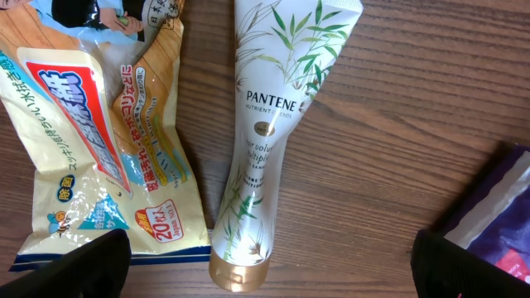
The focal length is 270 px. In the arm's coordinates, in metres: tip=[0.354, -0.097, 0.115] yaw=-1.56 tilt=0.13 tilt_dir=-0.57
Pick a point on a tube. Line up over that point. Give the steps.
Tube: at (293, 32)
Spot straight below the gripper: (256, 167)
Offset right in the image ≈ 0.022 m
Offset up in the image ≈ 0.076 m
Image right, in the arm's axes = (cos(yaw), sin(yaw)) = (cos(-1.56), sin(-1.56)) = (0.011, -1.000)
Image up, in the arm's axes = (-sin(yaw), cos(yaw)) = (1.000, 0.011)
Move = offset right × image right + offset up × image up = 0.022 × (0.011, -1.000) + 0.076 × (1.000, 0.011) = (0.076, -0.021) m
Goal = tip + move = (0.354, -0.097) + (0.076, -0.021) = (0.430, -0.118) m
Length of the move = √(0.076² + (-0.021)²) = 0.079 m
Lined up before moving (within 0.02 m)? 0.079 ≥ 0.02, so no
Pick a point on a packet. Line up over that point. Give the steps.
Packet: at (89, 54)
Spot straight below the gripper: (256, 167)
Offset right in the image ≈ -0.083 m
Offset up in the image ≈ 0.063 m
Image right, in the arm's axes = (cos(yaw), sin(yaw)) = (cos(-1.56), sin(-1.56)) = (0.011, -1.000)
Image up, in the arm's axes = (-sin(yaw), cos(yaw)) = (1.000, 0.011)
Move = offset right × image right + offset up × image up = -0.083 × (0.011, -1.000) + 0.063 × (1.000, 0.011) = (0.062, 0.084) m
Goal = tip + move = (0.354, -0.097) + (0.062, 0.084) = (0.416, -0.013) m
Length of the move = √(0.062² + 0.084²) = 0.104 m
Lined up before moving (within 0.02 m)? 0.104 ≥ 0.02, so no
